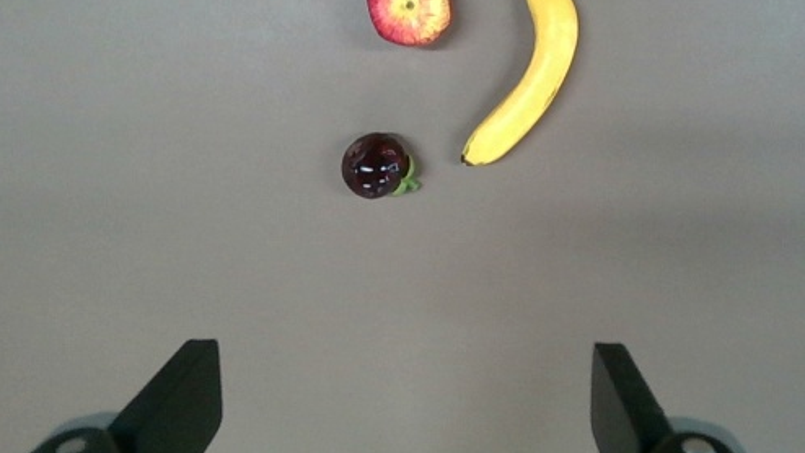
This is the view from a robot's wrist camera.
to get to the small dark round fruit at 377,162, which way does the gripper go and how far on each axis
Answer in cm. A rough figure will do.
5 cm to the left, 0 cm up and 40 cm forward, relative to the hand.
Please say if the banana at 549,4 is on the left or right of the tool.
From what I can see, right.
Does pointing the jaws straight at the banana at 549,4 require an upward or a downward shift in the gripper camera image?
Up, toward the banana at 549,4.
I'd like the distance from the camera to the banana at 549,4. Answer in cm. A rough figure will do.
About 55 cm.
